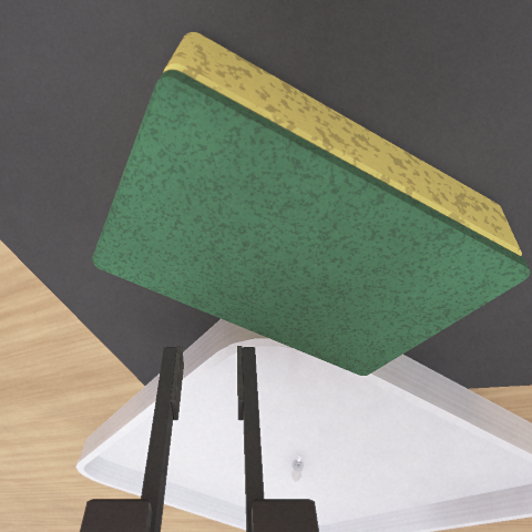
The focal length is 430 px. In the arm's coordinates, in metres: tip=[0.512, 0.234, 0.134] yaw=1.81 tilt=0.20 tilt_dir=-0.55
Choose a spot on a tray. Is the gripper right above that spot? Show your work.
Tray: at (340, 443)
Spot straight below the gripper: (227, 268)
Error right in the picture ≈ 0.070 m
Error up in the picture ≈ -0.146 m
Picture right, in the arm's axes = (cos(yaw), sin(yaw)) = (cos(1.81), sin(1.81)) = (-0.237, 0.972)
Picture up, in the arm's axes = (-sin(yaw), cos(yaw)) = (-0.972, -0.237)
Move = error right · picture right + error up · picture up = 0.070 · (-0.237, 0.972) + (-0.146) · (-0.972, -0.237) = (0.125, 0.103) m
Goal = tip + move = (0.512, 0.234) + (0.125, 0.103) = (0.637, 0.337) m
Length of the move = √(0.125² + 0.103²) = 0.162 m
Lined up (within 0.02 m)? 0.162 ≥ 0.02, so no
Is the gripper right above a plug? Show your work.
Plug: at (297, 469)
Spot straight below the gripper: (227, 268)
Error right in the picture ≈ 0.047 m
Error up in the picture ≈ -0.181 m
Picture right, in the arm's axes = (cos(yaw), sin(yaw)) = (cos(1.81), sin(1.81)) = (-0.237, 0.972)
Picture up, in the arm's axes = (-sin(yaw), cos(yaw)) = (-0.972, -0.237)
Move = error right · picture right + error up · picture up = 0.047 · (-0.237, 0.972) + (-0.181) · (-0.972, -0.237) = (0.165, 0.089) m
Goal = tip + move = (0.512, 0.234) + (0.165, 0.089) = (0.677, 0.323) m
Length of the move = √(0.165² + 0.089²) = 0.187 m
Lined up (within 0.02 m)? 0.187 ≥ 0.02, so no
